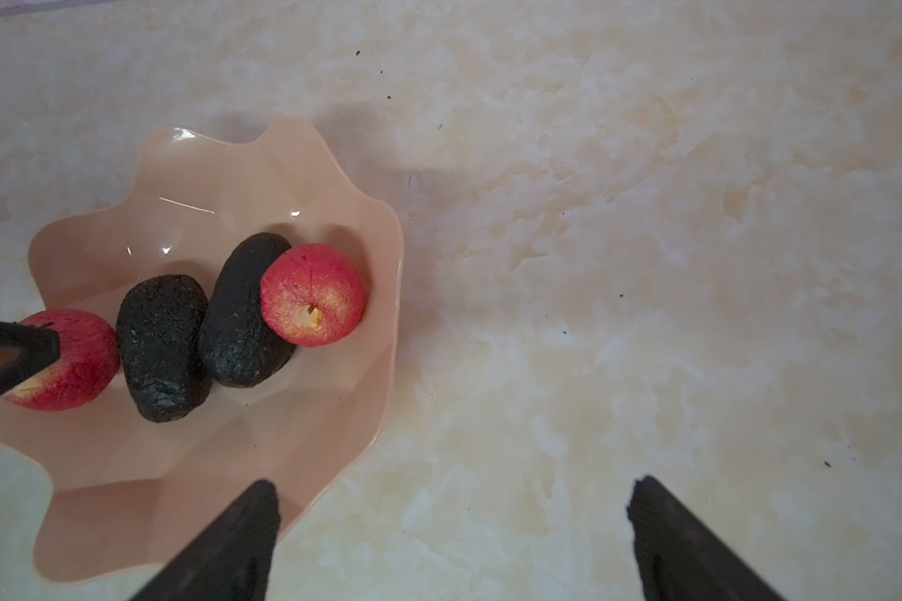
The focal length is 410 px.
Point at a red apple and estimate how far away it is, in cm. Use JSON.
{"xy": [311, 283], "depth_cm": 21.5}
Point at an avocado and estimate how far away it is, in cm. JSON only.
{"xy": [247, 351], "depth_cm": 23.2}
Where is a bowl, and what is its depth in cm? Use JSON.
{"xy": [143, 479], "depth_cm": 24.0}
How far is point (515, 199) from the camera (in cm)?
28.8
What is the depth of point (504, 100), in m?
0.313
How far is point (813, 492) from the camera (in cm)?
21.6
